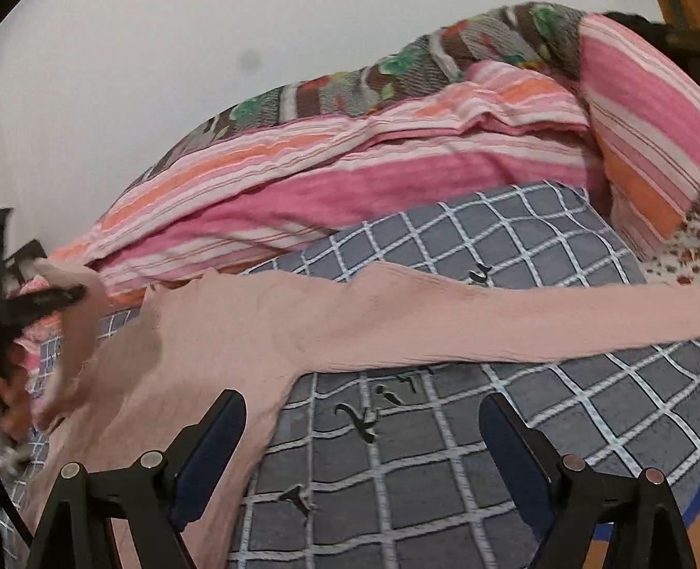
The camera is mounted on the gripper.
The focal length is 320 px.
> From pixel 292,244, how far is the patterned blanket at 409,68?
About 340 mm
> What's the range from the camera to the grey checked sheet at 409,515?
About 121 mm
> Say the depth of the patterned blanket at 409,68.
About 426 mm
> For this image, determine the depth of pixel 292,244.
About 405 mm
